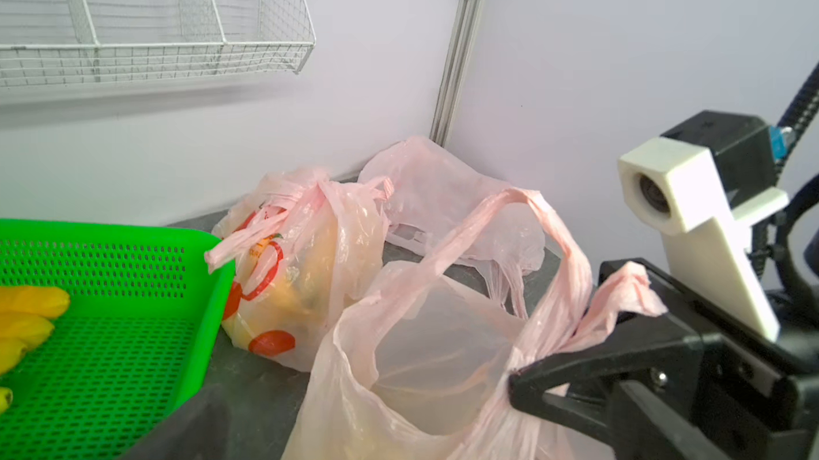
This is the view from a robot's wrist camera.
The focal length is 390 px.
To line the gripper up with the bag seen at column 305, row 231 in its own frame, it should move 127 mm to the left and 164 mm down.
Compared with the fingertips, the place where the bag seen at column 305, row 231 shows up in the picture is higher.
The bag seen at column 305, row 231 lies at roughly 466 mm from the camera.
